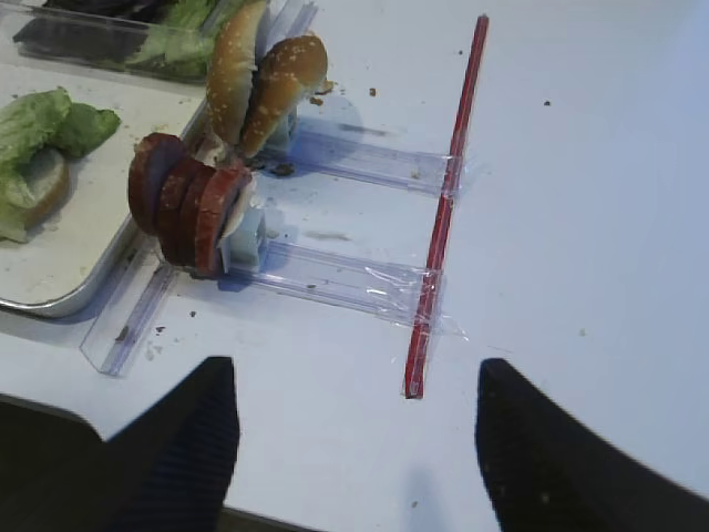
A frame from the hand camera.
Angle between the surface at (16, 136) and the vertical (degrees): 79°
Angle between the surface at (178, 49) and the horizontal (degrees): 88°
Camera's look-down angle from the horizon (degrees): 56°
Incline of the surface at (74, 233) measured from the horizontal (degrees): 0°
